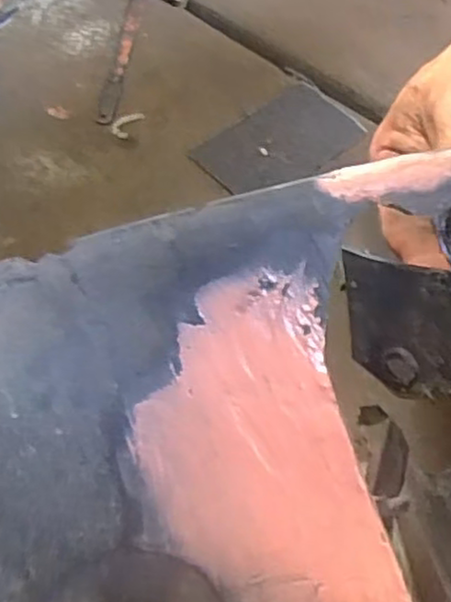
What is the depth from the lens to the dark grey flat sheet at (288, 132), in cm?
49.6
